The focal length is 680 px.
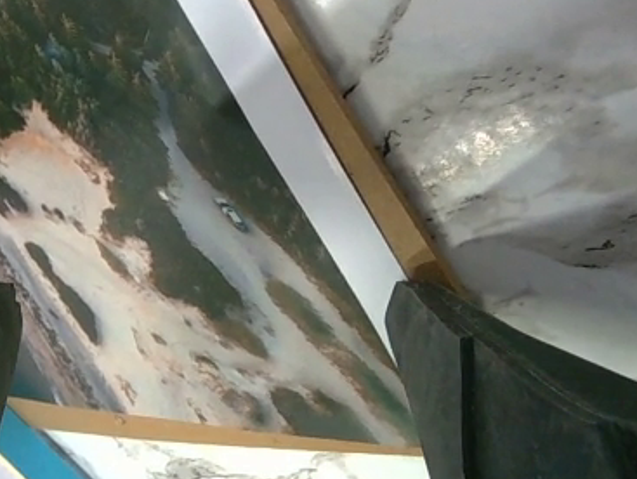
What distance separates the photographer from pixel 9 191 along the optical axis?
0.21 meters

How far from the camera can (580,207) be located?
0.13 meters

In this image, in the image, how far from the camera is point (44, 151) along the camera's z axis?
19.0 cm

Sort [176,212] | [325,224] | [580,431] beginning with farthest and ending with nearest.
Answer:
[176,212]
[325,224]
[580,431]

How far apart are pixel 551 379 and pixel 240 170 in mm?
86

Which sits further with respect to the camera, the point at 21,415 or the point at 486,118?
the point at 21,415

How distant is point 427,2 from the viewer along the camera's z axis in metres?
0.12

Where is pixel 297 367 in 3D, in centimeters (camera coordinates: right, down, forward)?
(-0.6, 3.6, 19.6)

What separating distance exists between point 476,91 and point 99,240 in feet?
0.42

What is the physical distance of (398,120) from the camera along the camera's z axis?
0.13 m

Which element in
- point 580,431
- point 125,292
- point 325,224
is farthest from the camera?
point 125,292

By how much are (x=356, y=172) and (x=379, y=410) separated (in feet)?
0.25

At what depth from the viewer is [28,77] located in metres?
0.17

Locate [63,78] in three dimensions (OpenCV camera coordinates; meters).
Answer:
(-0.065, -0.041, 0.166)

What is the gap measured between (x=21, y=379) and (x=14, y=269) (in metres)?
0.09

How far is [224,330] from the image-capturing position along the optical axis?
0.664 ft

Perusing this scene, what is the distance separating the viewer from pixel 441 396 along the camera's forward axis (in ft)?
0.41

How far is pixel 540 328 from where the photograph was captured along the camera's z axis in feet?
0.48

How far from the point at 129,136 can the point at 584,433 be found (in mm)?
128

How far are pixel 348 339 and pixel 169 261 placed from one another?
0.06 m

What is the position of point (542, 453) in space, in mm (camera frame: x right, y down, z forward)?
(26, 25, 86)

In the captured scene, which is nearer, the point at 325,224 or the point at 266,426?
the point at 325,224

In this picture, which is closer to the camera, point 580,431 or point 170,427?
point 580,431
